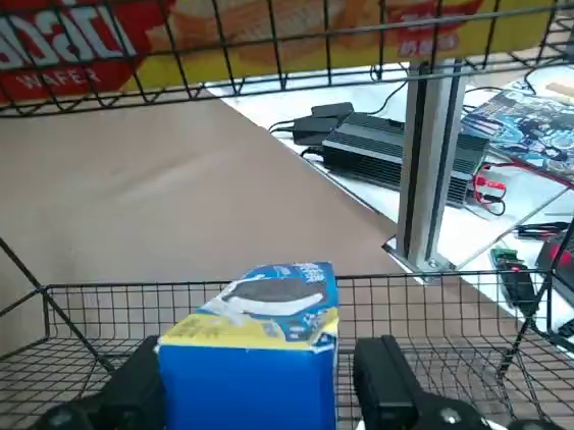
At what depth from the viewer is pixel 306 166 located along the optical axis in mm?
710

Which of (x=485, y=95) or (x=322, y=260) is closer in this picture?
(x=322, y=260)

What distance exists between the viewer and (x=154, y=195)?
0.701m

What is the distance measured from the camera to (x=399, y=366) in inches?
4.63

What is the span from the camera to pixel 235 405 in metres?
0.110

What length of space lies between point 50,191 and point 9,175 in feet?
0.461

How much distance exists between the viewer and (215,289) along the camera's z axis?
517mm

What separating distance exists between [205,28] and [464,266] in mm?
485

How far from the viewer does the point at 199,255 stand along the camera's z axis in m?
0.572

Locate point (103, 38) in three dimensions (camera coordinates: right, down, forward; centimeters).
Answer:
(-4.7, -4.6, 10.4)

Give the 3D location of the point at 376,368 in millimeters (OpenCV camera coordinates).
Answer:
(27, 46, 117)

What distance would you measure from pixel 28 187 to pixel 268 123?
0.490m

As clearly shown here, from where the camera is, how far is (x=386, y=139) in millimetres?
645

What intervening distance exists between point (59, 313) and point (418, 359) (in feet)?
1.112

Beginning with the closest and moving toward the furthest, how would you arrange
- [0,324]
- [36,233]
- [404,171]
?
[404,171] → [0,324] → [36,233]

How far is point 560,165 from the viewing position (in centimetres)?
61.4

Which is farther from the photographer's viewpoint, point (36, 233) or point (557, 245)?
point (36, 233)

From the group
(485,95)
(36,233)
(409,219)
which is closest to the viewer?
(409,219)

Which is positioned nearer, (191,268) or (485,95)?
(191,268)

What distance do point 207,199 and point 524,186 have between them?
19.95 inches

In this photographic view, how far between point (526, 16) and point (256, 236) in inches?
20.11

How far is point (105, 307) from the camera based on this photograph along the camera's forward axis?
51.8 centimetres

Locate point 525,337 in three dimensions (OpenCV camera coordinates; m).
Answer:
(0.251, 0.130, 0.403)
